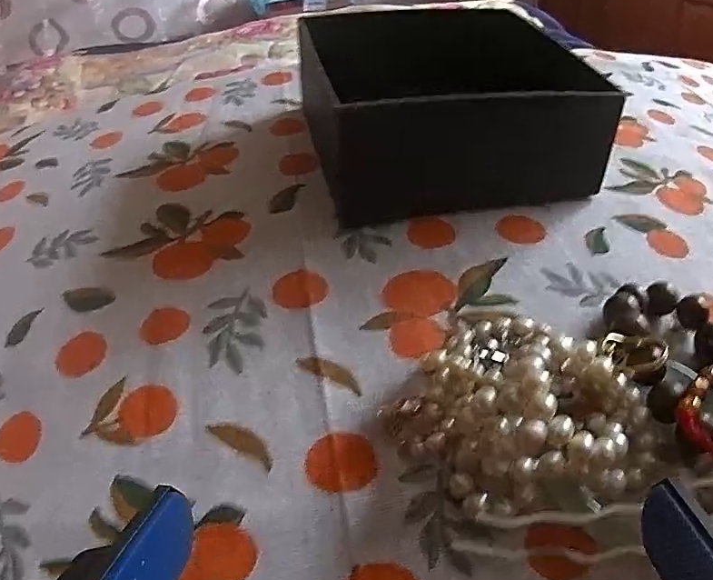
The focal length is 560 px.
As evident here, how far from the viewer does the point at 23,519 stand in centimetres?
14.4

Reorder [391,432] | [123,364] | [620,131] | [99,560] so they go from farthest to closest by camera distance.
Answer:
[620,131], [123,364], [391,432], [99,560]

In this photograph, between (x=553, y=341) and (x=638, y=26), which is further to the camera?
(x=638, y=26)

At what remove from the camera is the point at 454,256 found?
0.730 ft

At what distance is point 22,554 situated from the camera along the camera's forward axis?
5.32 inches

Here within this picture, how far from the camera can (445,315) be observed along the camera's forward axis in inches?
7.85

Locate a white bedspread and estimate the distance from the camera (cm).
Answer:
(257, 349), 19.1 cm

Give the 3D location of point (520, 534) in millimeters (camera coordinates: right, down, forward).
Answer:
(44, 67, 139)

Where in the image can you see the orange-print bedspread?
(57, 304)

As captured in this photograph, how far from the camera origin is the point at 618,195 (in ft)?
0.83

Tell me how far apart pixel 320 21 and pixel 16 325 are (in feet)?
0.71

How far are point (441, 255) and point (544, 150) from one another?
0.216 feet

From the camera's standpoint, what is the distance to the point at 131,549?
0.282ft

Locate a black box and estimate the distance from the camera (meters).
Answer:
(466,149), 0.219 meters

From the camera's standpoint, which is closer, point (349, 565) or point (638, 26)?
point (349, 565)

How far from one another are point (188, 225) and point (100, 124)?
0.492ft

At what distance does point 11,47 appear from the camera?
5.416 feet

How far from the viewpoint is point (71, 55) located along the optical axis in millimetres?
1205

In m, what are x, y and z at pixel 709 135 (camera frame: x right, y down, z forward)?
(0.232, -0.108, 0.310)

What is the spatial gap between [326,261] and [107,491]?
4.72 inches
